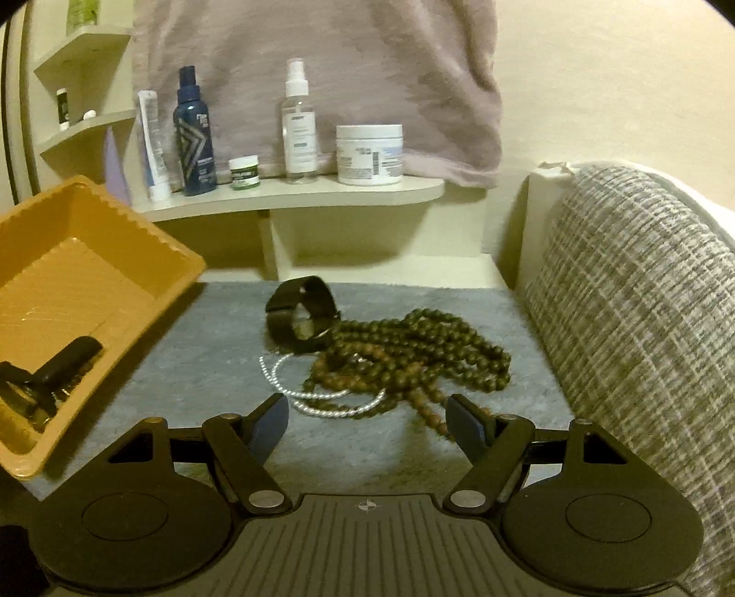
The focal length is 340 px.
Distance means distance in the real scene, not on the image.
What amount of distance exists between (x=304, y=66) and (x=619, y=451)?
397mm

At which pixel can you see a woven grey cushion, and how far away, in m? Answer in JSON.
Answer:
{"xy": [643, 299], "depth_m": 0.157}

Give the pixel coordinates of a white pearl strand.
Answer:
(321, 413)

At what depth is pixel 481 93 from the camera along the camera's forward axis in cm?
29.0

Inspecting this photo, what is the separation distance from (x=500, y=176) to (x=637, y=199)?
228 mm

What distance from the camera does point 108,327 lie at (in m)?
0.270

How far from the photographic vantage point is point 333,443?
18.9 cm

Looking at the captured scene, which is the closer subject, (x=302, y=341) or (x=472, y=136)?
(x=302, y=341)

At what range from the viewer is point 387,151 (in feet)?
0.942

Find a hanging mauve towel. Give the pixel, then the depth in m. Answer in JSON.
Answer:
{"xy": [322, 69], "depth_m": 0.292}

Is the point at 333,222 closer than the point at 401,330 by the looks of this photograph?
No

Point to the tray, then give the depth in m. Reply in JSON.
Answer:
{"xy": [152, 271], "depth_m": 0.318}

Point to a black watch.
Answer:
(301, 315)

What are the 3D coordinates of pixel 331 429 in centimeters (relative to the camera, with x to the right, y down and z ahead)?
(-2.1, 6.8, 19.8)

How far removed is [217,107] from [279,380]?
318mm

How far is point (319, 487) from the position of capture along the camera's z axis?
0.536ft

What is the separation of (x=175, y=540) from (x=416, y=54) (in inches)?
15.34

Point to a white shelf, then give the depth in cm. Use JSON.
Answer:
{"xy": [294, 195], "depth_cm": 29.4}

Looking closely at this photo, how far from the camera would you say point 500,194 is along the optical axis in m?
0.396

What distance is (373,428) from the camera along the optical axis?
7.78 inches

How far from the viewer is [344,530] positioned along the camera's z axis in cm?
4.9

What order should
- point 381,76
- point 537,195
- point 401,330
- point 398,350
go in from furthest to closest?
point 537,195
point 381,76
point 401,330
point 398,350

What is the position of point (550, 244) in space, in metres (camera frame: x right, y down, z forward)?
(0.162, -0.064, 0.268)
